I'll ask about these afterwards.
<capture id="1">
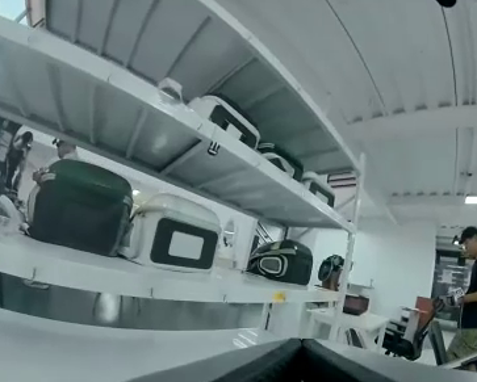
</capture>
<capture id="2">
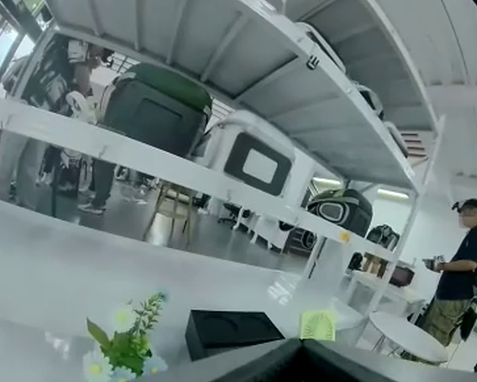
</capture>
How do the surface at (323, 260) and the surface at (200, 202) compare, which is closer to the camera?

the surface at (323, 260)

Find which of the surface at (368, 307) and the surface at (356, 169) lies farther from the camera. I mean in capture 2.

the surface at (356, 169)

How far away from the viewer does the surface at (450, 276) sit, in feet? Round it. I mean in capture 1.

10 feet

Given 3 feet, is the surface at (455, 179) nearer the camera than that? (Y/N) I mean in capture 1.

N

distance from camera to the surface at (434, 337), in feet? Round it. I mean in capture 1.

1 foot

